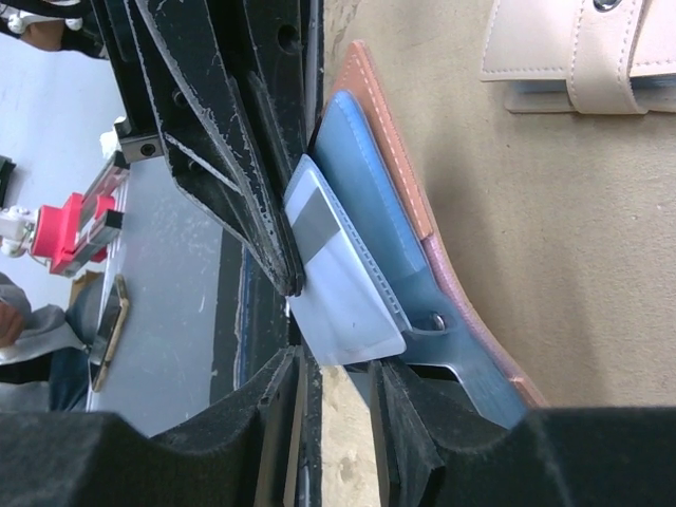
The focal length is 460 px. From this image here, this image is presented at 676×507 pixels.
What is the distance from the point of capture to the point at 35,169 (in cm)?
240.9

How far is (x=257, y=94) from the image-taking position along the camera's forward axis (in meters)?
0.15

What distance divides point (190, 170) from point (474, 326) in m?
0.13

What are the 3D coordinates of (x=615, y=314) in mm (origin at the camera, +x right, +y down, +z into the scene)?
(99, 22, 161)

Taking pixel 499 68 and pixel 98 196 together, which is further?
pixel 98 196

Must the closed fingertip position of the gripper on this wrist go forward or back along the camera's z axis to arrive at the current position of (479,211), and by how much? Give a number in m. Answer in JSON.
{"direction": "forward", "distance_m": 0.070}

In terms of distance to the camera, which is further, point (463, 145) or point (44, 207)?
point (44, 207)

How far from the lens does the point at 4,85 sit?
241.5 centimetres

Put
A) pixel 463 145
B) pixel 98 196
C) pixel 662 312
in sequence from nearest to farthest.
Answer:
pixel 662 312
pixel 463 145
pixel 98 196

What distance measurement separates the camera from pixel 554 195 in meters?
0.19

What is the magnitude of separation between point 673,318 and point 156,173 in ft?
2.08

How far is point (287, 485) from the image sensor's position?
0.10 m

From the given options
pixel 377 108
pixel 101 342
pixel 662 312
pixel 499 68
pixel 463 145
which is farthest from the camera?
pixel 101 342

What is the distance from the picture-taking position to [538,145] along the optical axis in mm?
198

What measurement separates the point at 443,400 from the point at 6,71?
3100 millimetres

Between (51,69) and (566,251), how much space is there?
3.05 metres

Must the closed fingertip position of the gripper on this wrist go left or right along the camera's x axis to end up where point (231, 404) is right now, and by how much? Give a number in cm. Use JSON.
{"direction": "left", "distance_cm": 2.1}

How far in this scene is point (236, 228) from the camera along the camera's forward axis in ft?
0.57

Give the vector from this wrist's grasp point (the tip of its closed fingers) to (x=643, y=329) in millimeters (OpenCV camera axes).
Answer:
(105, -12, 8)

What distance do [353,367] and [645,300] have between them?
10.3 cm

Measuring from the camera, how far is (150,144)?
0.620 ft

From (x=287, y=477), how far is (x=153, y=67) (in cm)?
13.8

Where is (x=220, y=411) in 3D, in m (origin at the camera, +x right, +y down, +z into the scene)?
(-0.023, 0.031, 0.089)

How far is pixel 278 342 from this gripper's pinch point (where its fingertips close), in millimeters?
188

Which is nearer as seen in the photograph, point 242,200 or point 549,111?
point 242,200

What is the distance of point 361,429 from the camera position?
0.25m

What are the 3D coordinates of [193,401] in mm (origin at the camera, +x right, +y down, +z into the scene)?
(-130, 134, 412)
